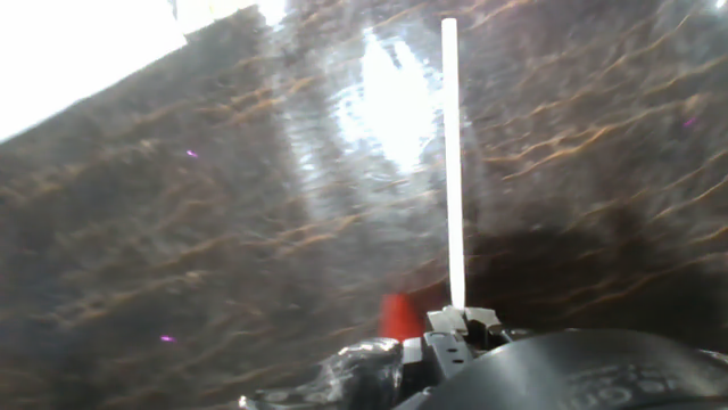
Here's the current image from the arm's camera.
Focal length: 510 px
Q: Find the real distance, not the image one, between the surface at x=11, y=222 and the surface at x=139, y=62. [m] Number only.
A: 0.228
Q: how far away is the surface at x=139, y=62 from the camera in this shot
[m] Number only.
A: 0.535
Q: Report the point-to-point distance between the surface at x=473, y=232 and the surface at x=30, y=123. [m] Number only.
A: 0.483
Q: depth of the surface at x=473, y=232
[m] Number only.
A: 0.512
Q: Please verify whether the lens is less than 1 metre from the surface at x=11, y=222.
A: yep
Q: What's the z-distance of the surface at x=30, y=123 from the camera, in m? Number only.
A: 0.553
